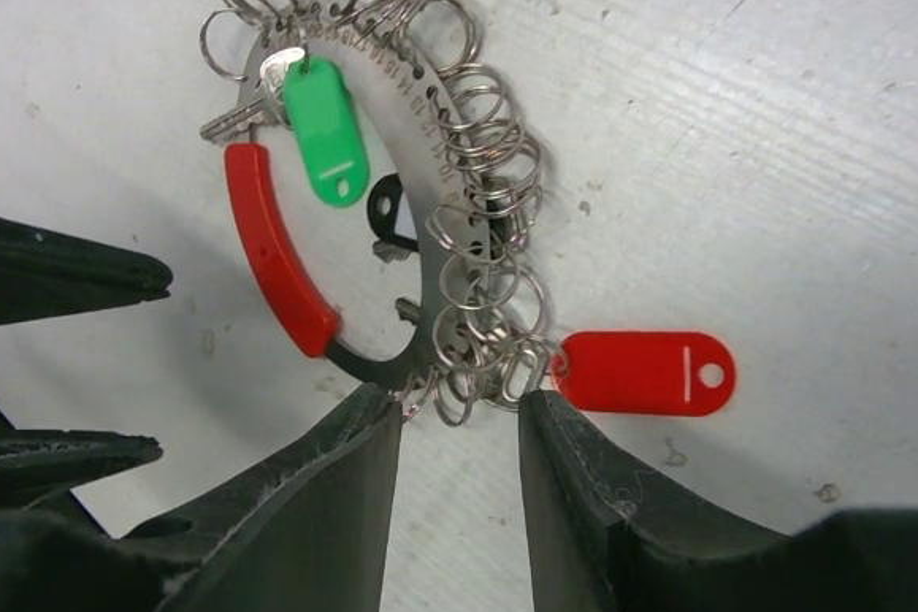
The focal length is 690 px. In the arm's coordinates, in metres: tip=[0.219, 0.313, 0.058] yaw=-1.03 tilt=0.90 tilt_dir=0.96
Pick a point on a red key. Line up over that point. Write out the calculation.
Red key: at (641, 371)
Spot straight below the gripper: (546, 365)
Offset right in the picture ≈ 0.028 m
Offset up in the picture ≈ 0.000 m
Picture right, in the arm's axes = (cos(yaw), sin(yaw)) = (cos(-1.03), sin(-1.03)) = (0.515, -0.857)
Picture up, in the arm's axes = (-sin(yaw), cos(yaw)) = (0.857, 0.515)
Move = offset right · picture right + offset up · picture up = 0.028 · (0.515, -0.857) + 0.000 · (0.857, 0.515) = (0.014, -0.024) m
Target = tip + move = (0.219, 0.313) + (0.014, -0.024) = (0.233, 0.289) m
Length of the move = √(0.014² + (-0.024)²) = 0.028 m
Already lined up (within 0.02 m)? 0.028 ≥ 0.02, so no
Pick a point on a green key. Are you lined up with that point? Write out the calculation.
Green key: at (319, 108)
Spot straight below the gripper: (546, 365)
Offset right in the picture ≈ -0.077 m
Offset up in the picture ≈ 0.079 m
Picture right, in the arm's axes = (cos(yaw), sin(yaw)) = (cos(-1.03), sin(-1.03)) = (0.515, -0.857)
Picture up, in the arm's axes = (-sin(yaw), cos(yaw)) = (0.857, 0.515)
Move = offset right · picture right + offset up · picture up = -0.077 · (0.515, -0.857) + 0.079 · (0.857, 0.515) = (0.028, 0.107) m
Target = tip + move = (0.219, 0.313) + (0.028, 0.107) = (0.247, 0.420) m
Length of the move = √(0.028² + 0.107²) = 0.111 m
Lined up (within 0.02 m)? 0.111 ≥ 0.02, so no
